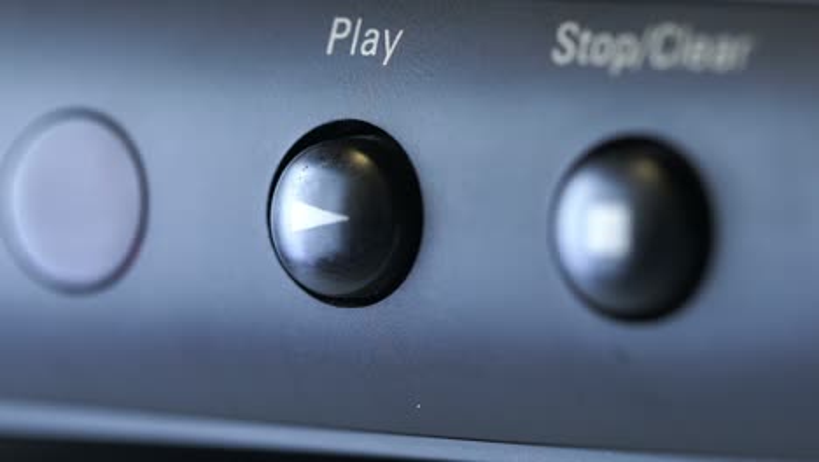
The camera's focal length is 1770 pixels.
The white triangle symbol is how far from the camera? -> ~10.6 cm
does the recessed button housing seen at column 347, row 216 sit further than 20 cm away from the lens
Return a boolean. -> false
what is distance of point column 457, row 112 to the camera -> ~10.7 cm
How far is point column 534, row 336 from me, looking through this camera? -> ~10.6 cm
